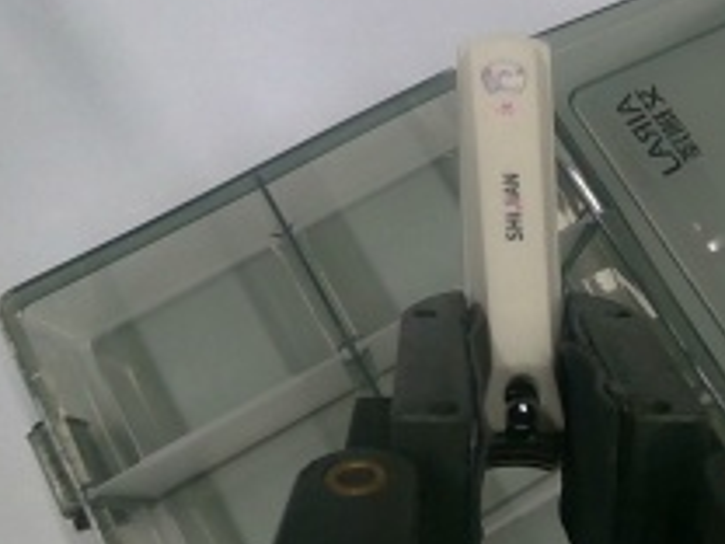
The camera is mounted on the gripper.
- what is distance of the spot at <74, 64> to the camera
(in inches)
- Roughly 9.4 inches.
- Estimate the distance between the camera and the slim white stick at pixel <507, 204>. (in inches)
- 3.8 inches, roughly.
- Has the spot at <353, 74> got more than 20 inches of space between it and the camera?
- no
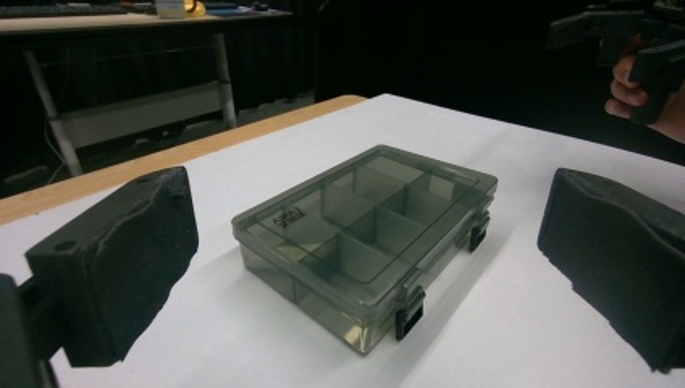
- what is distance of the spot at <181, 52> to the camera
(in inches)
- Roughly 60.7 inches.
- Estimate the distance between the camera and the spot at <642, 340>. (in inches)
- 2.4 inches, roughly.
- Has the spot at <430, 246> got more than 5 inches of space between it and the camera?
- yes
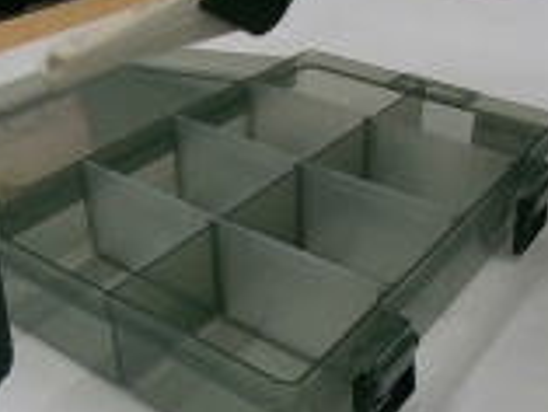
- what is distance of the box at pixel <267, 270> to the camera
(in inches)
- Roughly 9.6 inches.
- Estimate the distance between the camera and the white stick at pixel <123, 26>. (in inches)
- 9.2 inches, roughly.
- Has the spot at <29, 322> got more than 6 inches of space between it and the camera?
- yes
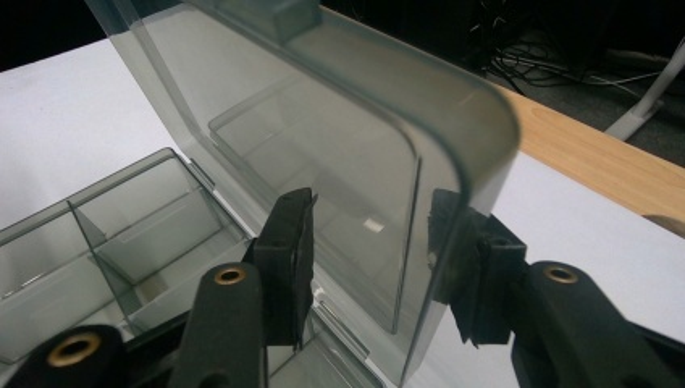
- what is distance of the spot at <668, 141> to the camera
(in inches)
- Roughly 49.0 inches.
- Estimate the distance between the camera and the spot at <671, 219>. (in inches)
- 9.9 inches, roughly.
- Has the spot at <630, 198> got more than 20 inches of space between it and the camera?
- no
